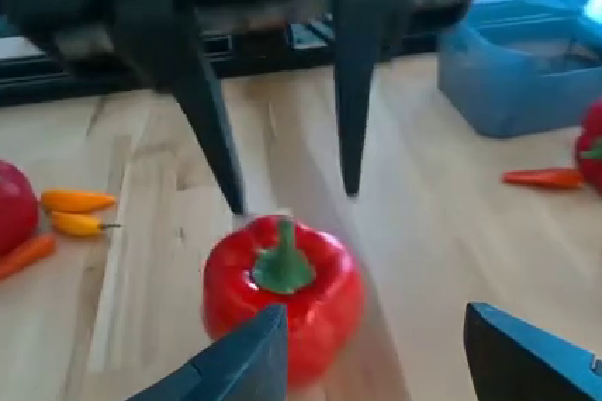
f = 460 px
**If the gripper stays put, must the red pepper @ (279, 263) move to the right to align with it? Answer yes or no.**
yes

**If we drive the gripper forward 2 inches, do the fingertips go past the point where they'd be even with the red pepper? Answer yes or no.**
no

